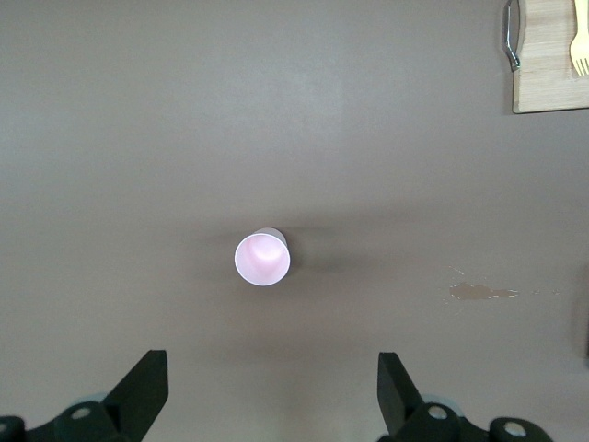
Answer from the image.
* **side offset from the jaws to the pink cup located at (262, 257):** left by 44 mm
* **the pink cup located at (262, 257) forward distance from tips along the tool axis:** 392 mm
